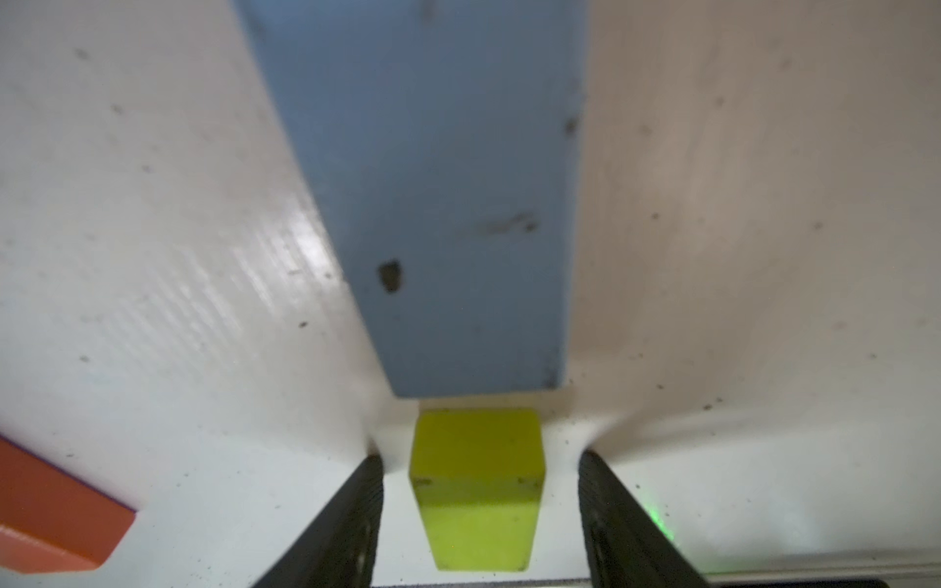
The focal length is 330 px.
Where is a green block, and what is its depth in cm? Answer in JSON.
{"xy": [478, 462], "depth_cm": 7.1}
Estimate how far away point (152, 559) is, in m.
0.126
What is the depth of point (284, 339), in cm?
6.7
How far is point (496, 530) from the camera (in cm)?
8.3
